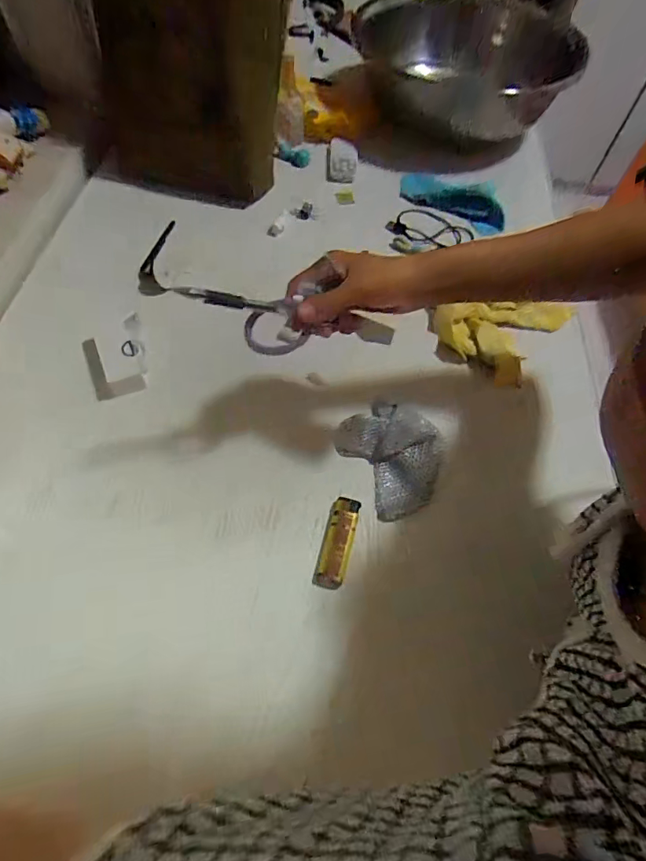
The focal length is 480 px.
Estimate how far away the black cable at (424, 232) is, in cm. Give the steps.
Endpoints: (389, 244), (474, 234)
Actual size ~ 12.4 cm
Size in pixels = sqrt((474 - 389)**2 + (244 - 234)**2) = 86 px
Depth = focal length * actual size / size in pixels = 480 * 12.4 / 86 = 69.2 cm
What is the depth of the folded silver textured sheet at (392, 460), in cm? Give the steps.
Endpoints: (358, 413), (418, 511)
Actual size ~ 11.5 cm
Size in pixels = sqrt((418 - 358)**2 + (511 - 413)**2) = 115 px
Depth = focal length * actual size / size in pixels = 480 * 11.5 / 115 = 48.0 cm
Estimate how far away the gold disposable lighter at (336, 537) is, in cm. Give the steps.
Endpoints: (348, 498), (325, 589)
Actual size ~ 8.7 cm
Size in pixels = sqrt((348 - 325)**2 + (589 - 498)**2) = 94 px
Depth = focal length * actual size / size in pixels = 480 * 8.7 / 94 = 44.4 cm
